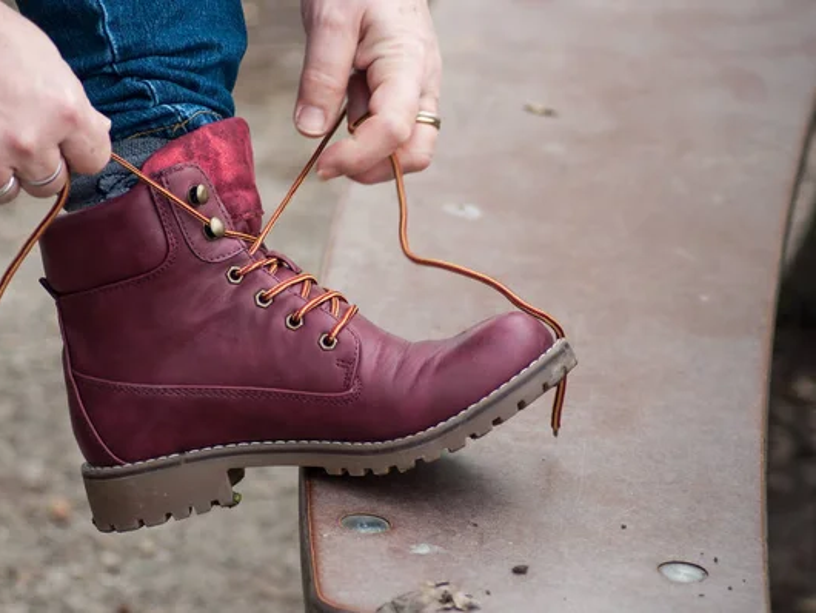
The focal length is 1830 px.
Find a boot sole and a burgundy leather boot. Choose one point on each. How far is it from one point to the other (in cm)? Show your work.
Boot sole: at (354, 459), depth ≈ 95.9 cm
Burgundy leather boot: at (248, 350), depth ≈ 97.3 cm
Difference in the image plane ≈ 8.0 cm
Depth difference = 97.3 - 95.9 = 1.4 cm
Distance = √(difference in the image plane² + depth difference²) = √(8.0² + 1.4²) = 8.1 cm
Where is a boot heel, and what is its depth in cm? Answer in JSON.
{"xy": [157, 492], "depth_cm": 98.9}
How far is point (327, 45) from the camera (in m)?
0.999
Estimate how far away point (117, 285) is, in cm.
96.6
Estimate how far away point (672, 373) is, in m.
1.069
